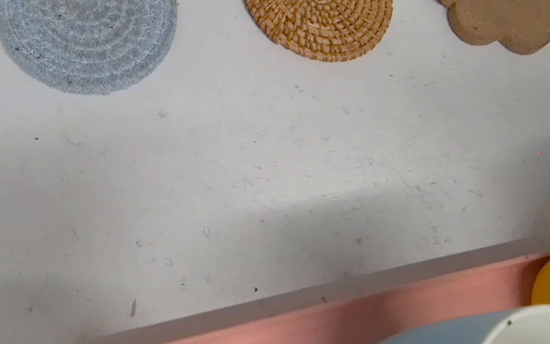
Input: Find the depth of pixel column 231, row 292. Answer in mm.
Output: 259
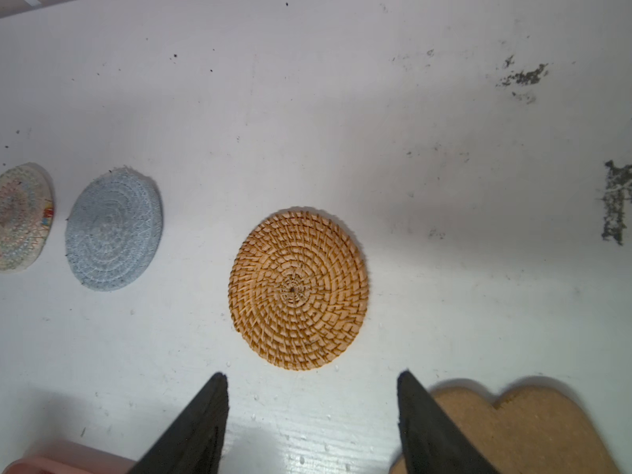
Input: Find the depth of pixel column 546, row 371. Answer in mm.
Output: 162
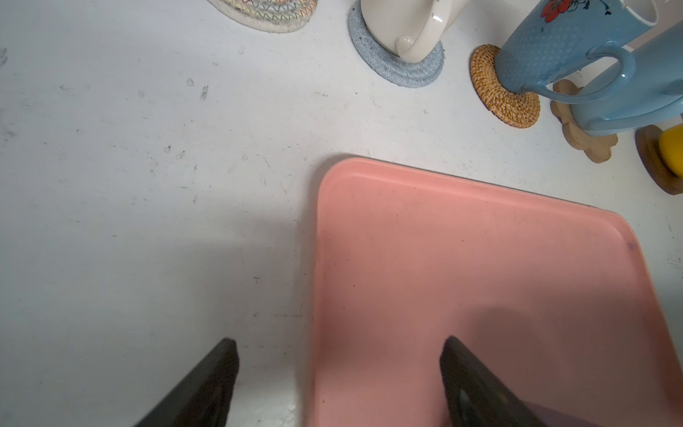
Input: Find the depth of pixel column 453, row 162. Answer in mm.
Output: 239
